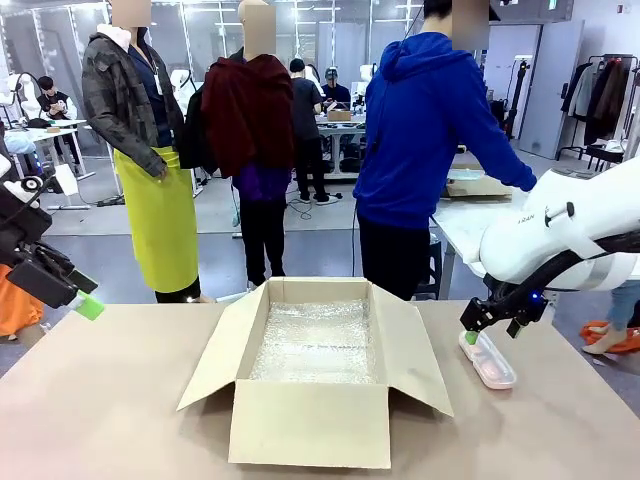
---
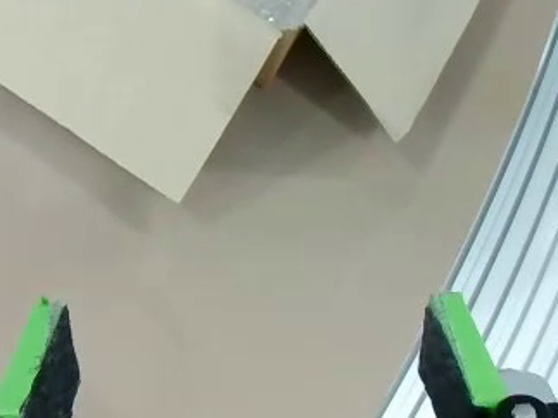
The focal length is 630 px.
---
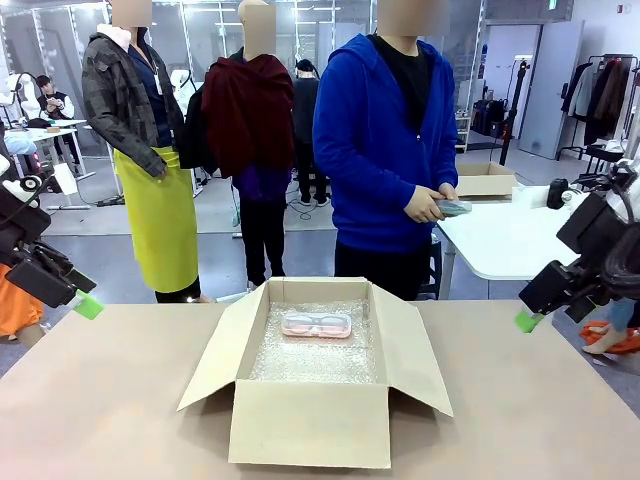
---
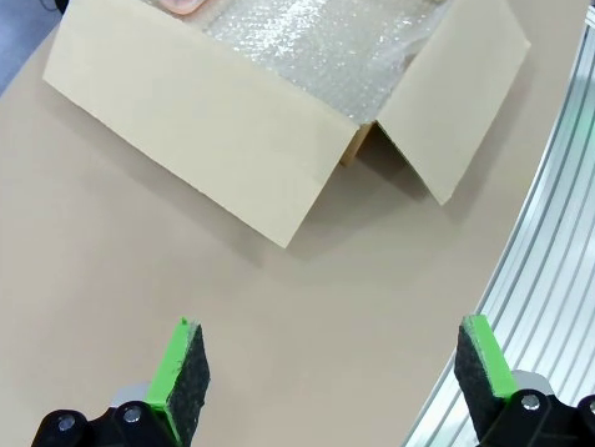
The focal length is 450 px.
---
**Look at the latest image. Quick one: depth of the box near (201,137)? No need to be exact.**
Approx. 399 millimetres

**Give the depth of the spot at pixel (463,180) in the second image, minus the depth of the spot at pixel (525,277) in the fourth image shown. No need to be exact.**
-119 millimetres

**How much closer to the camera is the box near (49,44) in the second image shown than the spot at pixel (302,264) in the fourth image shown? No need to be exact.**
58 millimetres

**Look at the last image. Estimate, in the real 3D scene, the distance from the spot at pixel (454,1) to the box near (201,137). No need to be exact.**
Approx. 272 millimetres

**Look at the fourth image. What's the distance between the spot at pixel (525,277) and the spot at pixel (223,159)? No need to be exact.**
Approx. 455 millimetres

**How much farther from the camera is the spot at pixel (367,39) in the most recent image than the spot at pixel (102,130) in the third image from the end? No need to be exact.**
89 millimetres

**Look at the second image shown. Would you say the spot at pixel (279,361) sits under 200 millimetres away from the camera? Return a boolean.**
False

